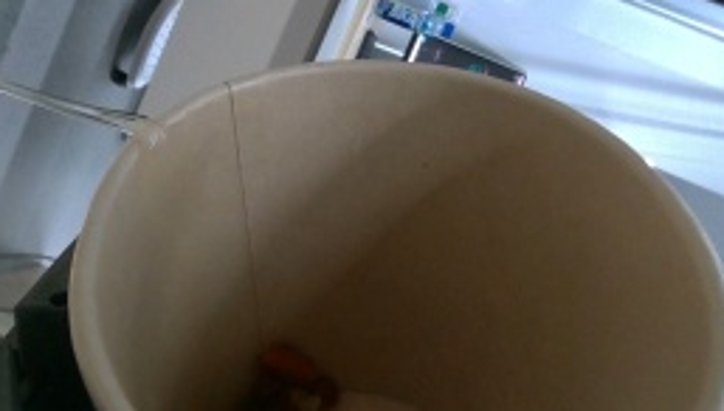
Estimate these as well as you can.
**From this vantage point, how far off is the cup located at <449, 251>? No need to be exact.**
roughly 0.12 m

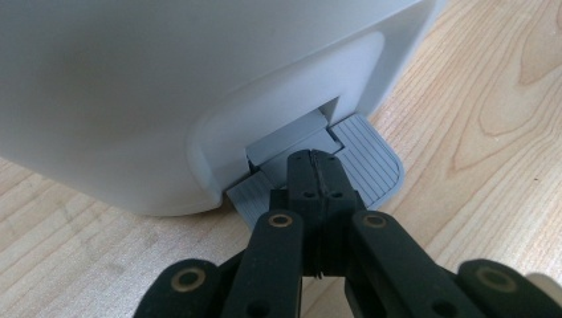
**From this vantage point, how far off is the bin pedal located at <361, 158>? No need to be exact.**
roughly 0.10 m

